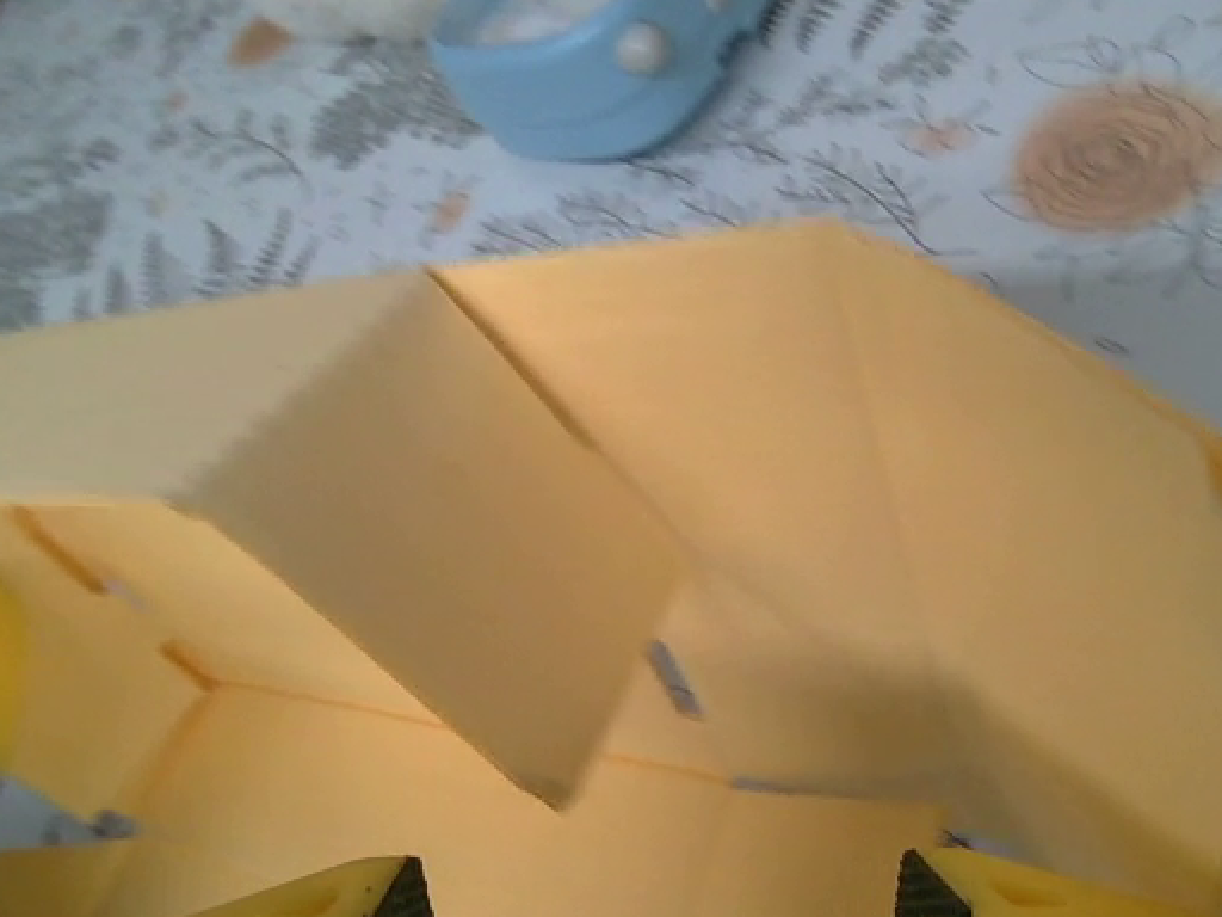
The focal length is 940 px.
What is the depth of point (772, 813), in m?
0.17
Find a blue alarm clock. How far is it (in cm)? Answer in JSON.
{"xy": [576, 63], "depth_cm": 24.4}
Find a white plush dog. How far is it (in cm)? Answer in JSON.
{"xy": [378, 10], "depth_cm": 33.6}
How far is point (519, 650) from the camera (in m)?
0.10
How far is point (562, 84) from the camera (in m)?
0.25
